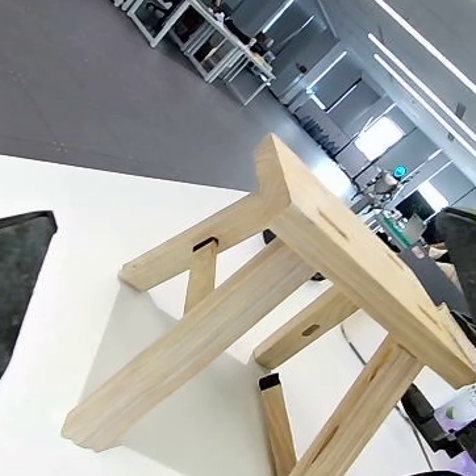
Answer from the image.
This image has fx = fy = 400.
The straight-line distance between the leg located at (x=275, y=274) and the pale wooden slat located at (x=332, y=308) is 21.2 cm.
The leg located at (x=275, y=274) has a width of 3.0 cm.
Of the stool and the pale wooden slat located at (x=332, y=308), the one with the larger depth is the pale wooden slat.
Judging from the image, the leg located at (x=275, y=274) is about 17.4 cm long.
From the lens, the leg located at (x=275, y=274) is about 24.0 cm away.
